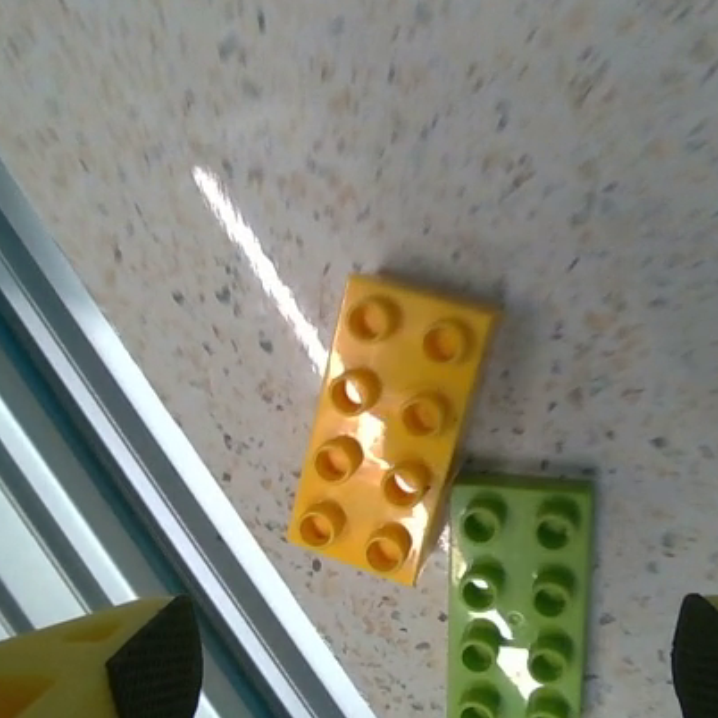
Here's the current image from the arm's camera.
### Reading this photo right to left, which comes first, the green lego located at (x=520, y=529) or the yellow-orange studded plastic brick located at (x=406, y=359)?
the green lego

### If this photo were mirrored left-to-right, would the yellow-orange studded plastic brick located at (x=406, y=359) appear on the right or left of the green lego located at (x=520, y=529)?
right

